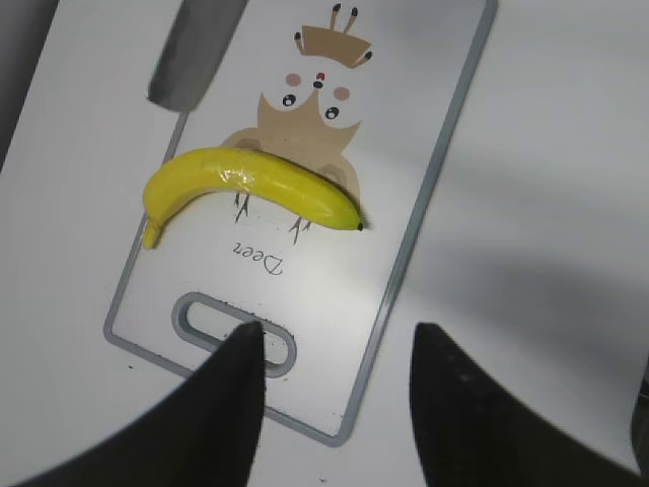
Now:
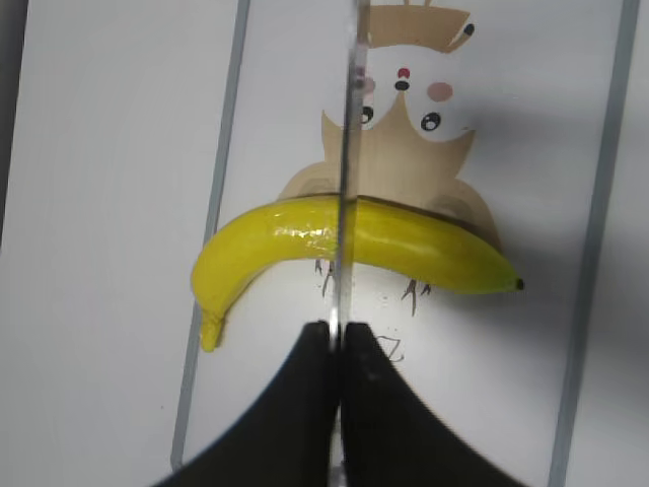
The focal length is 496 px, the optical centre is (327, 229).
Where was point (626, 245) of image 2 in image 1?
[440, 218]
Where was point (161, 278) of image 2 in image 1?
[123, 192]
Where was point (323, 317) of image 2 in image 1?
[234, 237]
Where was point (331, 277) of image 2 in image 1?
[244, 210]
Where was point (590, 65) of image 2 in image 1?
[438, 95]
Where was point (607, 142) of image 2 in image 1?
[439, 147]
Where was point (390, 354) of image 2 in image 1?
[273, 269]
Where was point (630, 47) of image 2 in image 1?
[466, 87]
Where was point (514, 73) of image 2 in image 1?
[390, 91]
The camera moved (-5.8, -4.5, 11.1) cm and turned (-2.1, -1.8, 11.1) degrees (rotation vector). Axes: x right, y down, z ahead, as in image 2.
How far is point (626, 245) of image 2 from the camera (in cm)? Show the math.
Same point in image 1: (440, 218)
Lens distortion: small
Corrected for the turn = (440, 218) rotated by (2.1, 1.8, -11.1) degrees = (451, 176)
Shift in x = 451 - 626 = -175 px
Pixels from centre = 451 - 327 = 124 px
Depth = (focal length * move right - pixels from centre * move ahead) / shift = (496 * (-5.8) - 124 * 11.1) / (-175) = (-2876.8 - 1376.4) / (-175) = -4253.2 / (-175) = 24.3 cm
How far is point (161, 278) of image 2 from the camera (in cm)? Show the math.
Same point in image 1: (123, 192)
Lens distortion: small
Corrected for the turn = (123, 192) rotated by (2.1, 1.8, -11.1) degrees = (136, 212)
Shift in y = 212 - 278 = -66 px
Pixels from centre = 212 - 229 = -17 px
Depth = (focal length * move down - pixels from centre * move ahead) / shift = (496 * (-4.5) - (-17) * 11.1) / (-66) = (-2232 - (-188.7)) / (-66) = -2043.3 / (-66) = 31.0 cm
